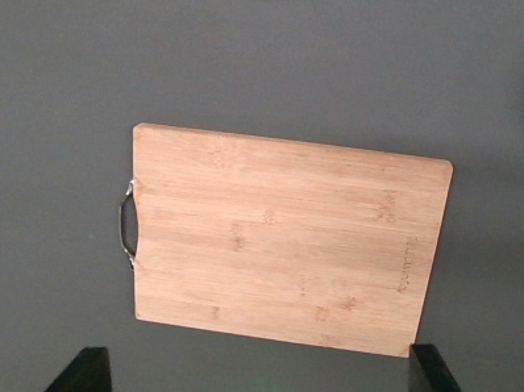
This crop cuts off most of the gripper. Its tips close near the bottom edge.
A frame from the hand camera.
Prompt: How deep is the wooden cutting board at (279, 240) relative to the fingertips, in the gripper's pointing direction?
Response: 38.9 cm

